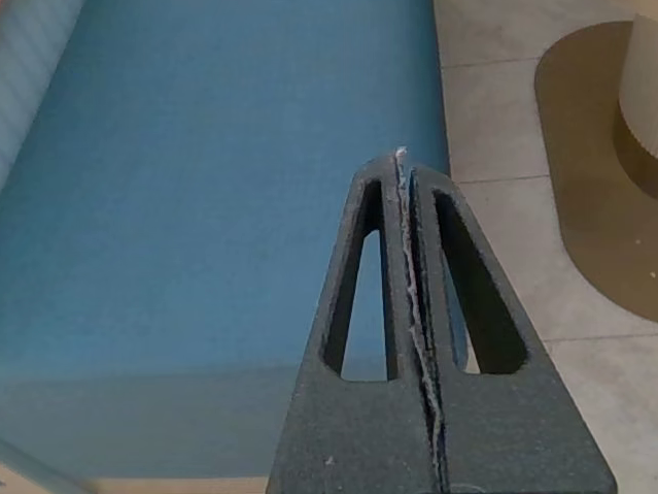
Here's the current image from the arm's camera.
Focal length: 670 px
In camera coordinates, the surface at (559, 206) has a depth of 43.2 in.
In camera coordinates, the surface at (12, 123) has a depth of 35.0 in.
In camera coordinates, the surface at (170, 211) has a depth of 29.7 in.
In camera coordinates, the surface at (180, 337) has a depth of 25.8 in.
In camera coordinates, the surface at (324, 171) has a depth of 28.9 in.
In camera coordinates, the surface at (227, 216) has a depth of 28.9 in.
